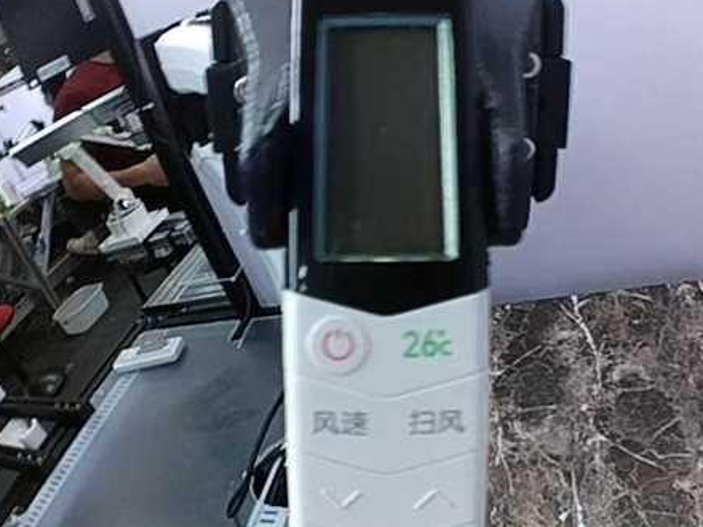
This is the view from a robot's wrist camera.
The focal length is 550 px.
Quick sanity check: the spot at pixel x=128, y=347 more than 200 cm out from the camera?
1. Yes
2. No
2
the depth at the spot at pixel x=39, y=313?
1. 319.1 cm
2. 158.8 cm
1
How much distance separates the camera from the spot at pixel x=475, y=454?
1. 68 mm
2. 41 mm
1
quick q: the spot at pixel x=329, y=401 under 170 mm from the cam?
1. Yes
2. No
1
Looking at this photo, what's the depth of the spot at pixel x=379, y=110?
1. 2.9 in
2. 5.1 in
1
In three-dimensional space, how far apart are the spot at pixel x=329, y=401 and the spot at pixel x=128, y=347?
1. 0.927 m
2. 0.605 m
1
